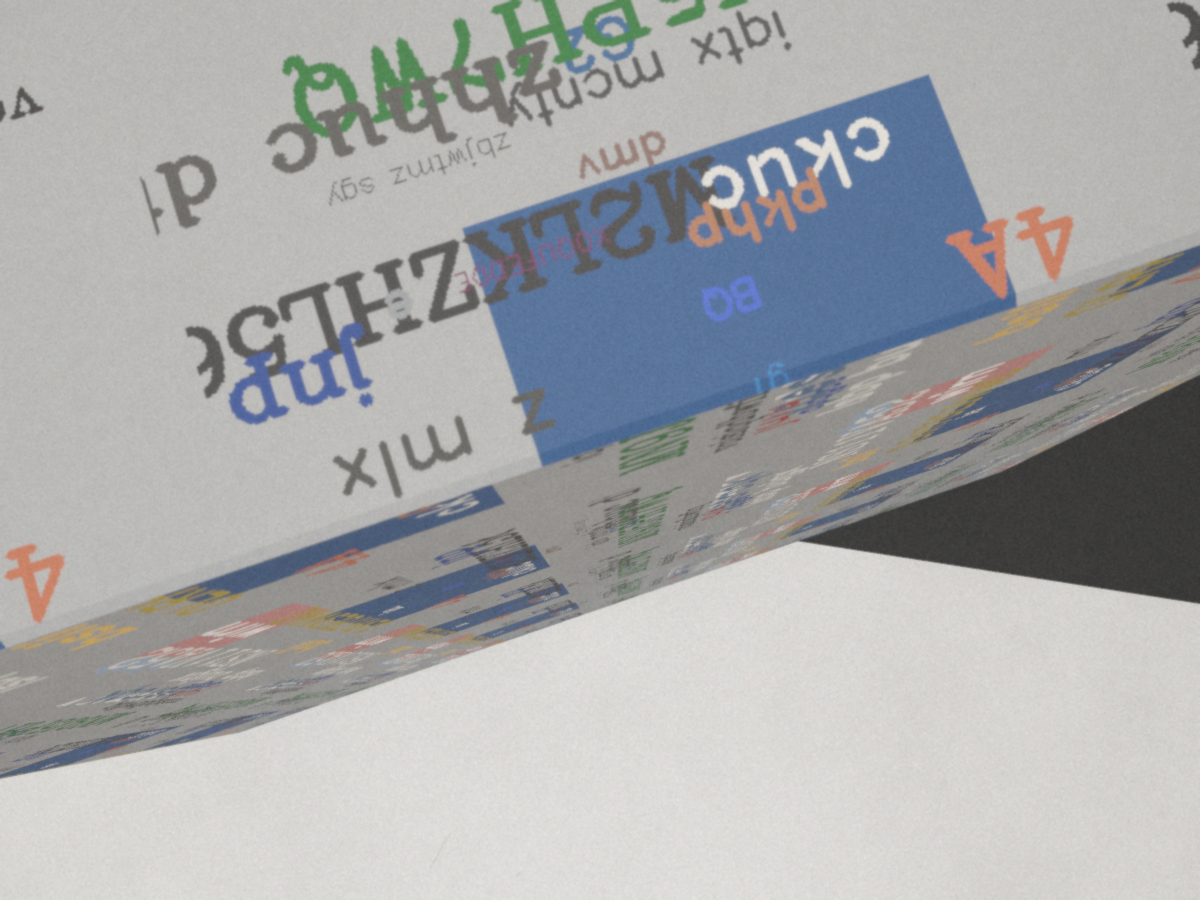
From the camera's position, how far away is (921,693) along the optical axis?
355 millimetres

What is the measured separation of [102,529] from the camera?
9.1cm

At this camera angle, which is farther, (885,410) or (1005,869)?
(1005,869)

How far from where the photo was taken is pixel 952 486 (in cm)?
34.9

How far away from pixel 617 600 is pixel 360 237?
0.254 meters

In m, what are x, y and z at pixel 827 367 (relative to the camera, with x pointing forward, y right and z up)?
(0.093, 0.015, 0.006)

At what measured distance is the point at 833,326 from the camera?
0.303 ft

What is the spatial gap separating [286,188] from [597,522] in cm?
5.6

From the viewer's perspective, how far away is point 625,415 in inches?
3.61

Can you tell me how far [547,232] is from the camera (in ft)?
0.307

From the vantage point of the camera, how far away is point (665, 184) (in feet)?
0.309

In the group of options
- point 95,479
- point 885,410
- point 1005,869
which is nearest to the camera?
point 95,479

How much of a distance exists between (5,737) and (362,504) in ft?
0.274

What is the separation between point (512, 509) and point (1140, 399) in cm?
17.8

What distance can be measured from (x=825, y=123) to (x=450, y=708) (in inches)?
11.07

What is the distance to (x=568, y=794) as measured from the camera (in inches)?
13.86

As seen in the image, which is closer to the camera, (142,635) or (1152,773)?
(142,635)

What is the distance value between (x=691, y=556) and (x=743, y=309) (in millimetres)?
170

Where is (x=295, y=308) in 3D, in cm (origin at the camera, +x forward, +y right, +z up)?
(9.3, -2.1, 1.0)

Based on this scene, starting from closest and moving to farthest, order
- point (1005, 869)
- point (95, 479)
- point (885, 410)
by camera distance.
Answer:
point (95, 479), point (885, 410), point (1005, 869)

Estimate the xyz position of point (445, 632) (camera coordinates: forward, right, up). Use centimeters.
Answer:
(23.4, -2.6, -3.1)

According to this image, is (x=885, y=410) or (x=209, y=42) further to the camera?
(x=885, y=410)

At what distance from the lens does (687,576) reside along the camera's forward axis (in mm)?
342
